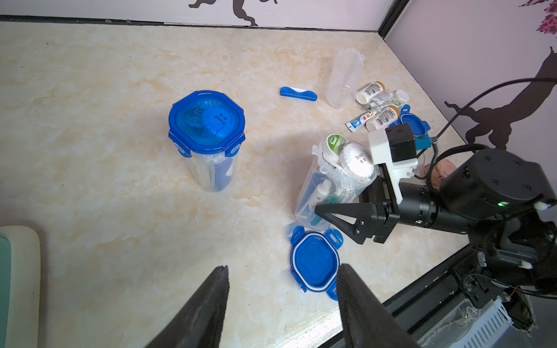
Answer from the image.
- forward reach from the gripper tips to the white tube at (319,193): 158 millimeters
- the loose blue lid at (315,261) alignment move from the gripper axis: right: 59 millimeters, down: 197 millimeters
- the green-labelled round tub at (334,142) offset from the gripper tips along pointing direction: 181 millimeters
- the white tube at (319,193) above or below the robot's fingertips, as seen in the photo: above
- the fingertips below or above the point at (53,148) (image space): below
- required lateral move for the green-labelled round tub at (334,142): right
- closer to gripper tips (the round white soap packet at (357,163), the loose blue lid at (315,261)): the round white soap packet
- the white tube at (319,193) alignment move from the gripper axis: right: 53 millimeters, down: 61 millimeters
